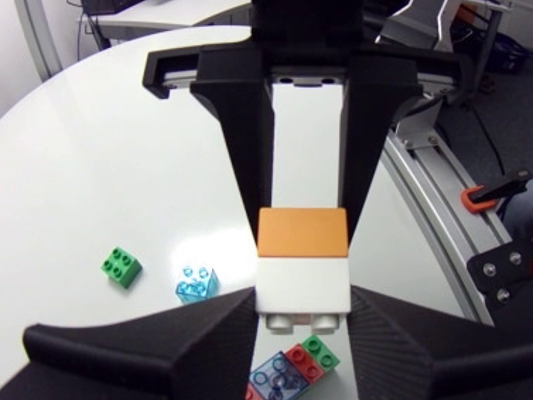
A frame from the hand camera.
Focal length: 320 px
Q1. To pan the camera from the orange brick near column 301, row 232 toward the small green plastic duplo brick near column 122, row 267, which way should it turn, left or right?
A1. left

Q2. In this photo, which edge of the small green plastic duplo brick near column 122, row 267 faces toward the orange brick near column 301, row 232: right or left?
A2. right

